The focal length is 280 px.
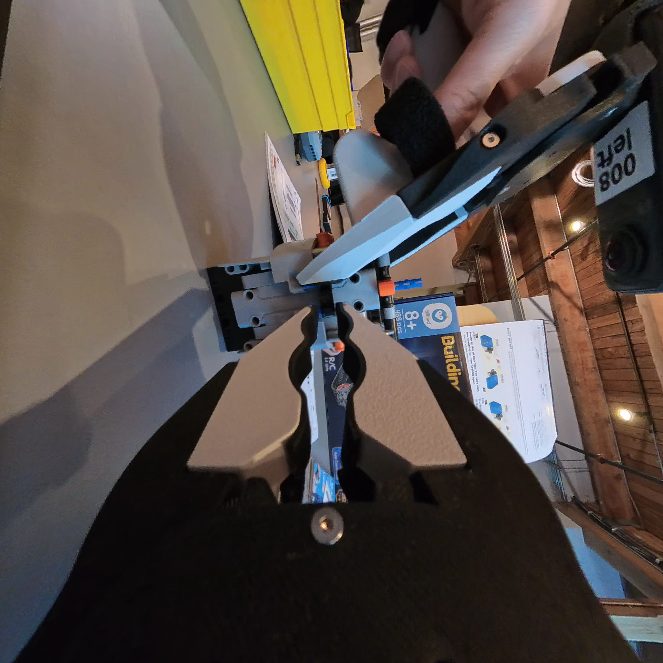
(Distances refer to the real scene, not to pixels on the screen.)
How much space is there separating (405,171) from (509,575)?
14.4 centimetres

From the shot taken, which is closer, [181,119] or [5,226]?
[5,226]

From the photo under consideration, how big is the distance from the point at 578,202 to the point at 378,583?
5.018 metres

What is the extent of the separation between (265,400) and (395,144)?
4.62 inches

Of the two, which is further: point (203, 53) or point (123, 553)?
point (203, 53)

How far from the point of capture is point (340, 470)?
0.423 m

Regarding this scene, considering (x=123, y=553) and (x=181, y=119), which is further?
(x=181, y=119)

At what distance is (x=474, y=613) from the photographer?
0.041 meters

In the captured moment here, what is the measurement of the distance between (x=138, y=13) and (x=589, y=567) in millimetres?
5268

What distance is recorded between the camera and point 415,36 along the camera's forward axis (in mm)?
140

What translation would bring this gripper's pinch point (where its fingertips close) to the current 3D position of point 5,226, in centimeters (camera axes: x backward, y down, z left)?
(7.2, -1.8, 9.4)

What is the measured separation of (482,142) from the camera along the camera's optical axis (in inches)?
4.17

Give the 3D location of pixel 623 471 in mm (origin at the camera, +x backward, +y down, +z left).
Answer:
(-3291, 1657, -3458)

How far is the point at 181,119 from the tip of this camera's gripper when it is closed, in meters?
0.149

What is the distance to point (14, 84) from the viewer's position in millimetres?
88

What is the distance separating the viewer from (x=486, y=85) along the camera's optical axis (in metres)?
0.110

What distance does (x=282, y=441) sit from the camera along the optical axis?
0.069 meters

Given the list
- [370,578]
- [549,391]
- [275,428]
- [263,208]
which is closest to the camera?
[370,578]

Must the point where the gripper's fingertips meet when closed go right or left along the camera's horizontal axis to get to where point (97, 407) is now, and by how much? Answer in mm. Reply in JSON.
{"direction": "left", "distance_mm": 83}

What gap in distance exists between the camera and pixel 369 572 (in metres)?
0.045

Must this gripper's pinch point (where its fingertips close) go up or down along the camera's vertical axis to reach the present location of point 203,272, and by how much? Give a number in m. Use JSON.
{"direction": "up", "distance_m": 0.024}

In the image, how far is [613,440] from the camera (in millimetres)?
3379

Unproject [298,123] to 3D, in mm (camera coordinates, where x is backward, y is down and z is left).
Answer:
(-433, -324, 52)

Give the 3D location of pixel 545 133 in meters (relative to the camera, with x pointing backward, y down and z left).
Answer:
(-0.106, -0.075, -0.081)

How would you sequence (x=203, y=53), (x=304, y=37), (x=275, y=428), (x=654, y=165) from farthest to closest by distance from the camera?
(x=304, y=37) → (x=203, y=53) → (x=654, y=165) → (x=275, y=428)

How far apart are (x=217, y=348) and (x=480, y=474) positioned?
15.8cm

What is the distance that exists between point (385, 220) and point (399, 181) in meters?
0.025
